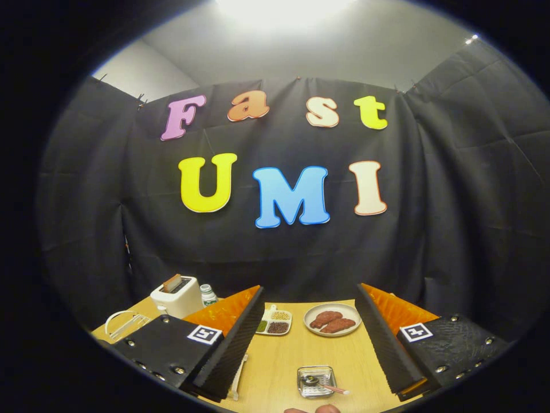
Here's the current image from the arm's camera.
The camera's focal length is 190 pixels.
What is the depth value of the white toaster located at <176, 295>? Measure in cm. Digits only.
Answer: 47.4
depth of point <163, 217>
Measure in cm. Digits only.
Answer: 82.5
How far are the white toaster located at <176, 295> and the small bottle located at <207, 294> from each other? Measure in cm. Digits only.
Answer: 11.2
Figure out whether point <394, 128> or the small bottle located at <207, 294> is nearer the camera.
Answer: small bottle located at <207, 294>
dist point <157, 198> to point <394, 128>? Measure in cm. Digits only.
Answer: 130.2
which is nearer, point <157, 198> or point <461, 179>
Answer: point <461, 179>
